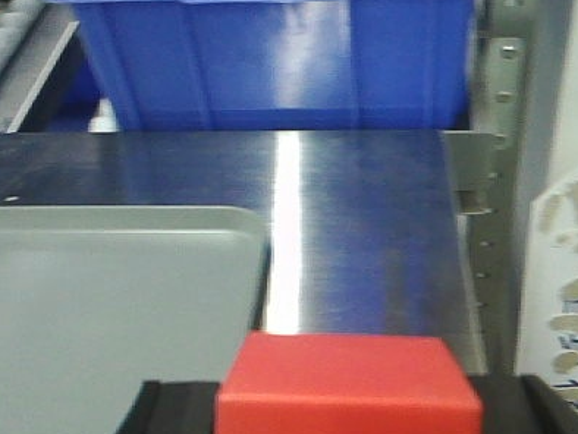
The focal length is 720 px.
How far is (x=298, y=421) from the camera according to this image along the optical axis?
0.271ft

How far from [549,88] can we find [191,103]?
485 millimetres

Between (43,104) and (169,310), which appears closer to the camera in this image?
(169,310)

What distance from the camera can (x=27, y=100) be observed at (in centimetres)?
79.9

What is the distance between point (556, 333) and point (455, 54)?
1.869 ft

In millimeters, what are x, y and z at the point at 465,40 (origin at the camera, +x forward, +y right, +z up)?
(587, 144, 144)

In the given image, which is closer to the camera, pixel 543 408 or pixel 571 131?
pixel 543 408

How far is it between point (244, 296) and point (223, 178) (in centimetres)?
14.3

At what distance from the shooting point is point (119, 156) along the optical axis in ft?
2.068

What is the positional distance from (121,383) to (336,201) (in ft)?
0.666

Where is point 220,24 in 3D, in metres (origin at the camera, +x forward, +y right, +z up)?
(0.579, -0.053, 0.151)

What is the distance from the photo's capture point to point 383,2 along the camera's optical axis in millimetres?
563

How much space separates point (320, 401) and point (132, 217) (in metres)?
0.459

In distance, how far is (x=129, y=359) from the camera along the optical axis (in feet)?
1.388

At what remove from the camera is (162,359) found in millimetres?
418

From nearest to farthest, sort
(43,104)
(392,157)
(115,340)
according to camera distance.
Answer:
(115,340) < (392,157) < (43,104)

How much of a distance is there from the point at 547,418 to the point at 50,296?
42.4cm

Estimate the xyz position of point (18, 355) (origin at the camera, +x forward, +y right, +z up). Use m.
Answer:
(0.434, -0.156, -0.080)

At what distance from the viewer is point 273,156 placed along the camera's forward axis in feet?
1.937

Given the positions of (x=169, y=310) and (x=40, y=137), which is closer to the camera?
(x=169, y=310)

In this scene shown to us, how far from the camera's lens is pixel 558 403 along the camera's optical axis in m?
0.096

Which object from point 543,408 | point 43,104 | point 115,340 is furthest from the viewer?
point 43,104

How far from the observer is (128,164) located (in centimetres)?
61.5
